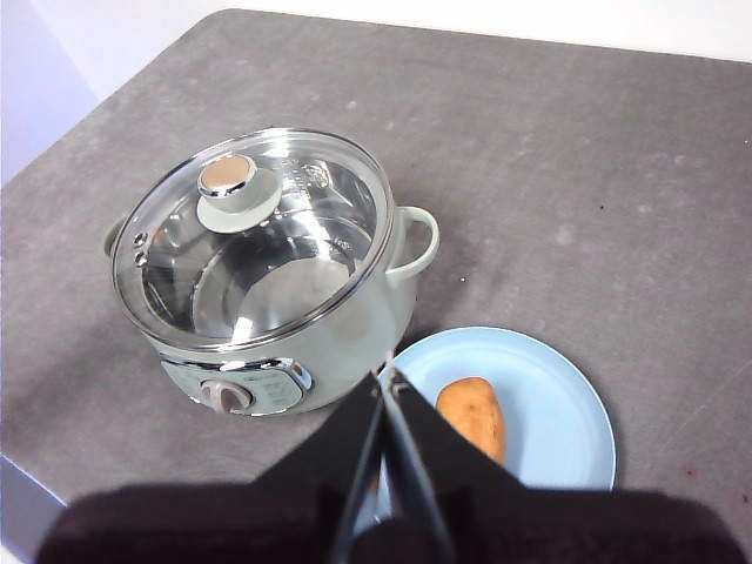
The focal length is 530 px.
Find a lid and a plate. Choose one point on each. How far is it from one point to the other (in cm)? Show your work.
Lid: at (230, 249), depth ≈ 52.7 cm
Plate: at (559, 435), depth ≈ 42.4 cm
Gap across the image ≈ 33.1 cm
Depth gap = 52.7 − 42.4 = 10.3 cm
Distance = √(gap across the image² + depth gap²) = √(33.1² + 10.3²) = 34.7 cm
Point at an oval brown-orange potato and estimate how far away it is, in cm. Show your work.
Location: (468, 404)
Edge pixels: (452, 383), (504, 444)
Span in the image = √((504 − 452)² + (444 − 383)²) = 80 px
Physical span ≈ 5.8 cm
Distance from the camera = focal length × physical span ÷ span in the image = 530 × 5.8 ÷ 80 = 38.4 cm
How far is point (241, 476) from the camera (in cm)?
45.7
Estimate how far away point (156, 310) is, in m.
0.43
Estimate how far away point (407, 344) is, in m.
0.50
